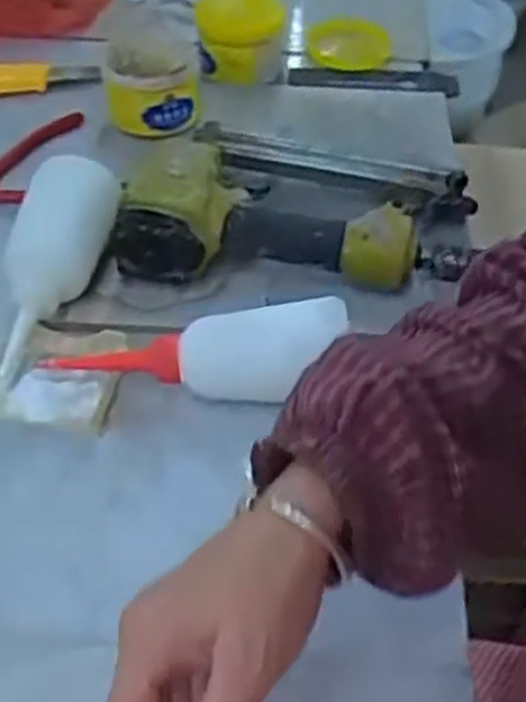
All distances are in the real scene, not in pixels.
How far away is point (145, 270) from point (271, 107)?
24.5 centimetres

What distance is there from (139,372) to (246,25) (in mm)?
379

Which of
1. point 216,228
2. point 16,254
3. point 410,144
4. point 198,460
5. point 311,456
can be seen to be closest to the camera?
point 311,456

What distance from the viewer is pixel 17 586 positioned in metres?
0.454

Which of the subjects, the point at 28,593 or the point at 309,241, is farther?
the point at 309,241

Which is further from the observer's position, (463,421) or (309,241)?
(309,241)

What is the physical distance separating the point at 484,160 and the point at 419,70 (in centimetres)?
10.8

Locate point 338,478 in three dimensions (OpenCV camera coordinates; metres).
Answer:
(0.030, 0.050, 0.339)

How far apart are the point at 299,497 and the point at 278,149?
14.89 inches

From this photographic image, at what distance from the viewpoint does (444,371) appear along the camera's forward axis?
1.199 ft

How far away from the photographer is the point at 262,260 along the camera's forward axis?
1.908 ft

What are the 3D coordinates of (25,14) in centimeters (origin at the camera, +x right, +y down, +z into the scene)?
(-21.8, -31.0, 79.3)

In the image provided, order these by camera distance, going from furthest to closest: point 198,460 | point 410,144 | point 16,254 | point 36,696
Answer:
1. point 410,144
2. point 16,254
3. point 198,460
4. point 36,696

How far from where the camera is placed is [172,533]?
0.477 meters

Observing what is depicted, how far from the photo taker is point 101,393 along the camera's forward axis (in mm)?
529

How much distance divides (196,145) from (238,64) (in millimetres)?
171

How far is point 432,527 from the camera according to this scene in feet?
1.137

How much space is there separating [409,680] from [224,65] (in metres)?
0.547

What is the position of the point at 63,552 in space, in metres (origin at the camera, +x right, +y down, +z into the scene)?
(-0.106, 0.108, 0.468)

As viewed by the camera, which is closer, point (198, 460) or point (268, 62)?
point (198, 460)

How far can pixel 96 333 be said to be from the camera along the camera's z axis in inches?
21.73

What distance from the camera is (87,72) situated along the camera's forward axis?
0.772 m

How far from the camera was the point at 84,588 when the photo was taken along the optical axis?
45.5 centimetres
